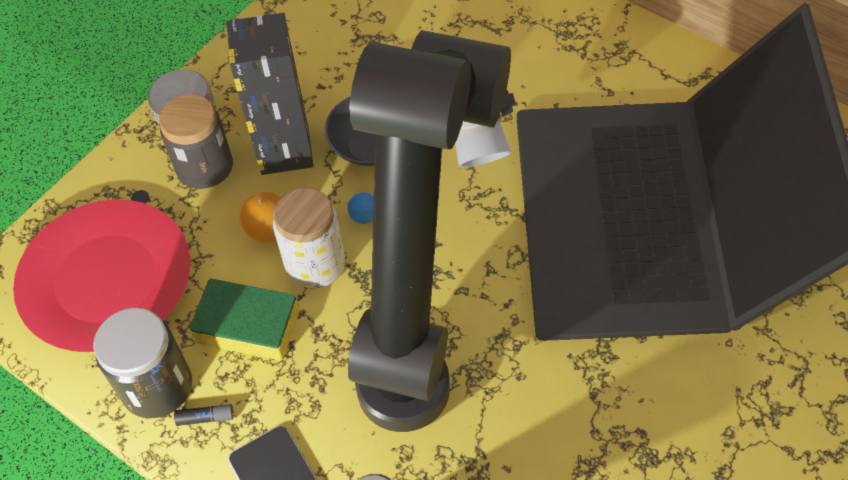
Input: The plate at [99, 270] is how far from the camera, in cm? Round it. Say it as you would aloud.
Output: one hundred forty centimetres
Input: Tell me by how much the point at [703, 36] is farther from the camera than the battery at [203, 415]. (Unit: cm) Round it. Say it as you would aloud.
Output: twenty-nine centimetres
Input: Please identify which of the point at [137, 82] and the point at [255, 217] is nearest the camera.
Output: the point at [255, 217]
Input: What distance is the jar at [195, 141] from the camera at, in cm? Round it. Say it as you would aloud.
Output: one hundred thirty-eight centimetres
Input: Please tell me the depth of the point at [0, 216] as seen from the camera. (Unit: cm) Round it. Say it as you would aloud.
Output: two hundred twenty-five centimetres
